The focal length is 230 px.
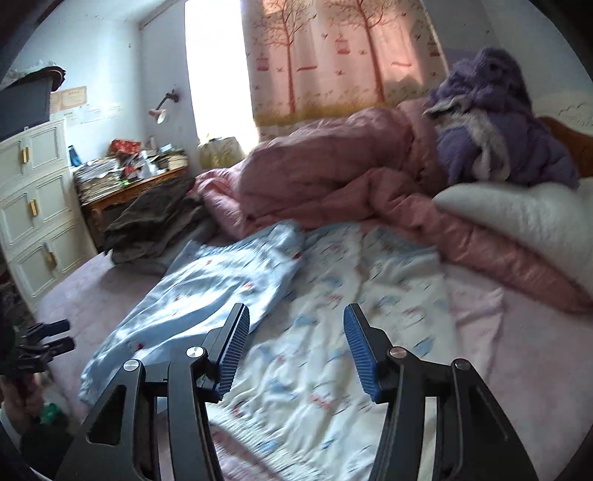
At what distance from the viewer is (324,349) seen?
220 millimetres

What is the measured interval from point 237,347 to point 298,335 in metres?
0.166

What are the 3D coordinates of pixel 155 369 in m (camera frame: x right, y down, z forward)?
(-0.053, 0.045, 0.064)

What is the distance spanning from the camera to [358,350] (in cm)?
8.6

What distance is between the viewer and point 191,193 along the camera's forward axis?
592mm

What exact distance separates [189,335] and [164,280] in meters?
0.242

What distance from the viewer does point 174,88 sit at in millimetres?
1323

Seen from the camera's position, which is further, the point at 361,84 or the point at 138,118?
the point at 138,118

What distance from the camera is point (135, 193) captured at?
1.185 meters

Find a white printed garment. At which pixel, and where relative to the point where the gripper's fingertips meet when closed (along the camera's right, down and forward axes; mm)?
(327,351), offset (31, 69, 87)

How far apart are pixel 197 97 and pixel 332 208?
162.2 centimetres

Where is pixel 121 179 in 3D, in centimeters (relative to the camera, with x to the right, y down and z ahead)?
(-119.2, -47.7, 115.0)

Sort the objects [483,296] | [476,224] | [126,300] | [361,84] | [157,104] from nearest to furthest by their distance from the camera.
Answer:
[483,296], [476,224], [126,300], [361,84], [157,104]

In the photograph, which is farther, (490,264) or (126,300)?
(126,300)

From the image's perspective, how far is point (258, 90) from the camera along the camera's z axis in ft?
3.772

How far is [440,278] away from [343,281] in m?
0.151

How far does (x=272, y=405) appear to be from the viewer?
0.163 meters

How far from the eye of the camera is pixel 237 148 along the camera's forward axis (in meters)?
1.434
